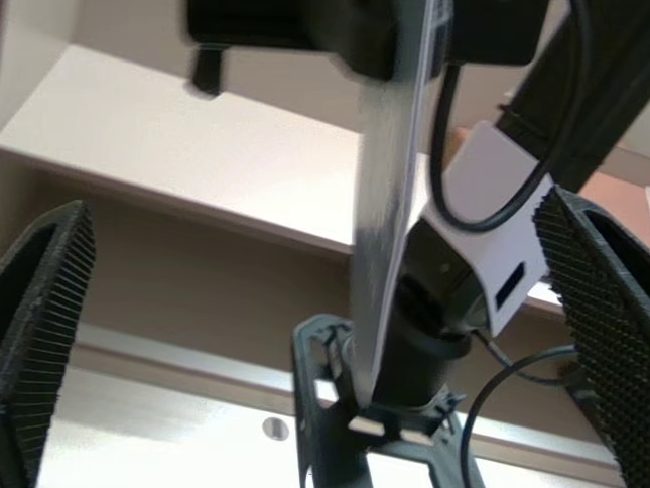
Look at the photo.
Say the depth of the surface at (553, 468).
Answer: 137.4 cm
Say the depth of the surface at (186, 405).
Answer: 113.2 cm
Say the depth of the surface at (285, 116).
Answer: 133.7 cm
Say the depth of the surface at (498, 151).
Answer: 42.6 cm
